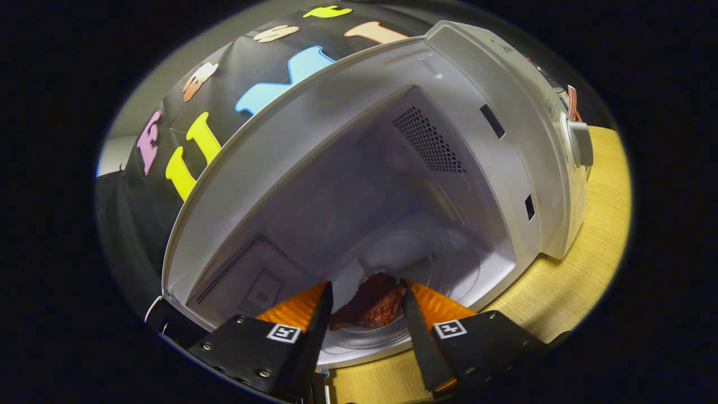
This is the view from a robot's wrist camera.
Work out how much farther the spot at (459, 308) lies from the camera than the spot at (484, 317) does.
[A] 2 cm
[B] 4 cm
A
i need the depth for the spot at (291, 321)
[A] 8 cm
[B] 12 cm
A
Give me the direct distance from the spot at (258, 103) to the spot at (459, 308).
[A] 24 cm
[B] 61 cm
[C] 39 cm
B
